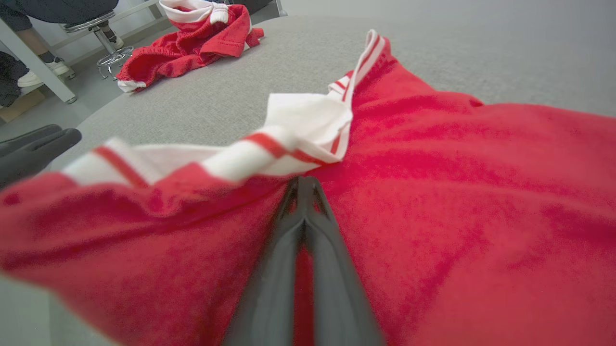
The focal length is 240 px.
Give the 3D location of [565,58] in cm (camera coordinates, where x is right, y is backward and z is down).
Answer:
(21.4, -18.1, -9.2)

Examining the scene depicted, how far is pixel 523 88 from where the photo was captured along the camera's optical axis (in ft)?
0.574

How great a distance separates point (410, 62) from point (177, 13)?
308 mm

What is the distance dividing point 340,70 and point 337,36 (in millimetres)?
112

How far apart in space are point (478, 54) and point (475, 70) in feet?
0.116

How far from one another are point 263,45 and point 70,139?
28.4 centimetres

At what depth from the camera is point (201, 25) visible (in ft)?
1.087

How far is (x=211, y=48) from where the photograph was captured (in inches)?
12.27

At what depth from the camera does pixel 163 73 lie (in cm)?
34.5

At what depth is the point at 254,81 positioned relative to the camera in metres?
0.283

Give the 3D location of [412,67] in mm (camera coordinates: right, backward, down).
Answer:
(105, -231, -102)

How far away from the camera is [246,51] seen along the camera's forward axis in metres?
0.359

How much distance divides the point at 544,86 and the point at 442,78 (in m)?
0.073

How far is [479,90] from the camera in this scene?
0.183m

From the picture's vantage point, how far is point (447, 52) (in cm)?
23.8

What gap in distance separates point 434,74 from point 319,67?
0.121 metres

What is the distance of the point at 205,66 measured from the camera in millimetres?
348

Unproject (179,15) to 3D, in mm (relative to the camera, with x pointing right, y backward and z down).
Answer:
(-174, -315, -213)
